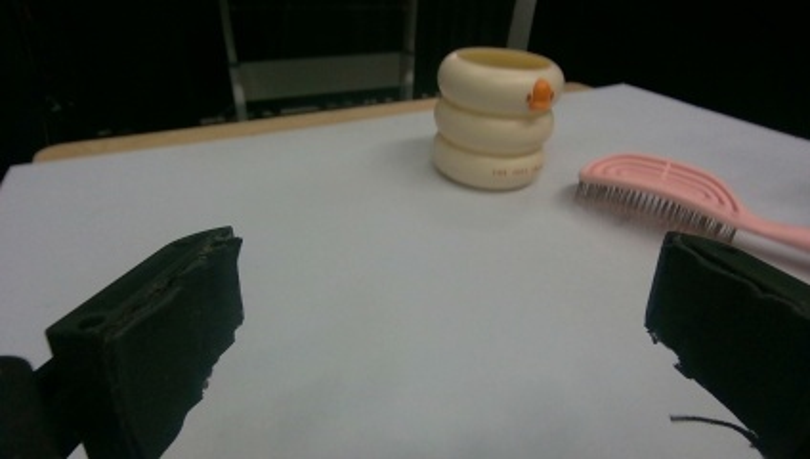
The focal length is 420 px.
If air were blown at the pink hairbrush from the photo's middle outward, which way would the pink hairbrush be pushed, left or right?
right

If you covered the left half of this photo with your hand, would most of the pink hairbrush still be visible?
yes

